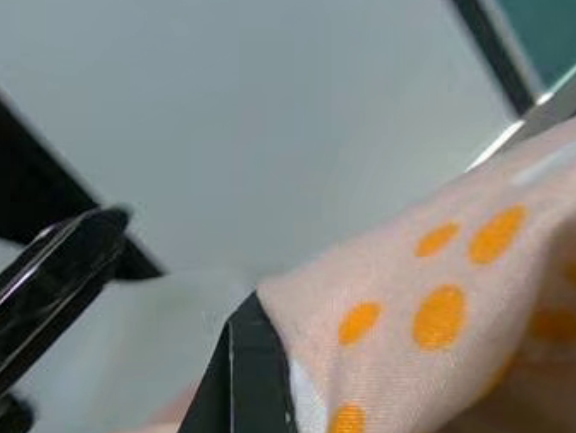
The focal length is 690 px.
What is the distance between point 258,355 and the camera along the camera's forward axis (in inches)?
3.11

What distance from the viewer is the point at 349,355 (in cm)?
7.6

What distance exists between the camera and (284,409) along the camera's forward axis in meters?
0.073

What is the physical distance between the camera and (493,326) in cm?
6.9

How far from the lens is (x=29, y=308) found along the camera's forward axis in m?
0.201

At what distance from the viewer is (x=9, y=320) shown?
19.9cm

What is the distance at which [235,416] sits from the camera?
73 millimetres

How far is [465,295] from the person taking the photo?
72 millimetres

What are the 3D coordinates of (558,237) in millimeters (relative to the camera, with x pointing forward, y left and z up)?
(70, -26, -2)

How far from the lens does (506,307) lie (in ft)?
0.227
